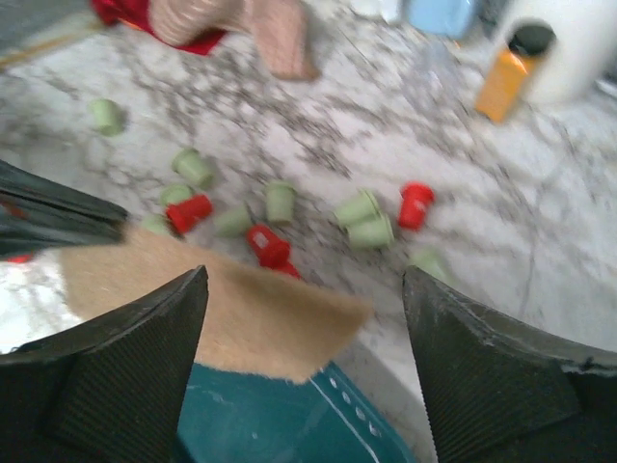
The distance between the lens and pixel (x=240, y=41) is 55.4 centimeters.
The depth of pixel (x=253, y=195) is 43.2 centimeters.
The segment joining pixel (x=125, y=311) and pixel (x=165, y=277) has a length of 7.7 centimeters.
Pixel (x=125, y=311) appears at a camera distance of 9.8 centimeters.
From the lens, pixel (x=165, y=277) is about 17.2 centimeters away.
